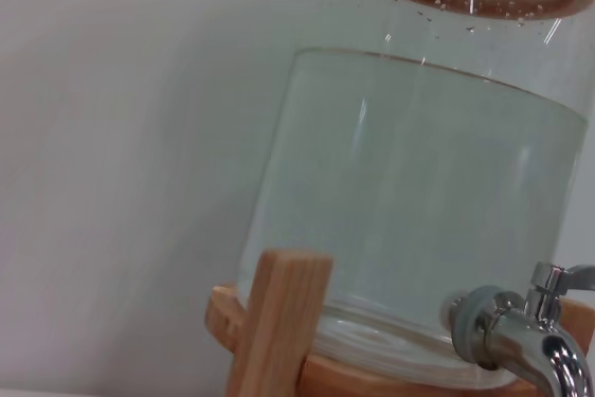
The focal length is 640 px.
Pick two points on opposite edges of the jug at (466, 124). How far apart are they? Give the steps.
Physical size ≈ 13.8 cm
Opposite edges: (289, 83), (579, 151)
Size in the image = √((579 − 289)² + (151 − 83)²) = 298 px
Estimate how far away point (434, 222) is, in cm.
26.8
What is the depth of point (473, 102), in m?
0.266
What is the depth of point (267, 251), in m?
0.238
